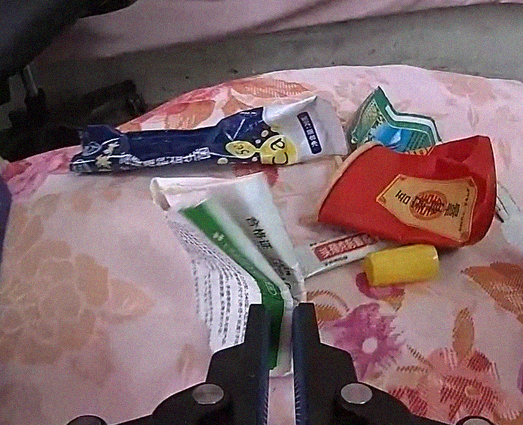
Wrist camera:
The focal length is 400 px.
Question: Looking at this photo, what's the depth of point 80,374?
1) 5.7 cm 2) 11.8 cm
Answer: 2) 11.8 cm

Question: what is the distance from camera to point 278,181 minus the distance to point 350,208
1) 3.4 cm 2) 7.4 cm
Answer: 1) 3.4 cm

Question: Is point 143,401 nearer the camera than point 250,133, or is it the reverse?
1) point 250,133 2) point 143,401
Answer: 2) point 143,401

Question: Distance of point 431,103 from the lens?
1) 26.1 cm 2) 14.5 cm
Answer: 1) 26.1 cm

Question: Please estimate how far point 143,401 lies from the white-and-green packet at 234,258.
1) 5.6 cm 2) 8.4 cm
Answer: 1) 5.6 cm

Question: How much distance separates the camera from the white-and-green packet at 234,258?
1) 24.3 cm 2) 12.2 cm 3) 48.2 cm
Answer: 2) 12.2 cm

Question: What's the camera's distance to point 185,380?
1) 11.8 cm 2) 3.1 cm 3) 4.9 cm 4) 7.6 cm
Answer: 1) 11.8 cm

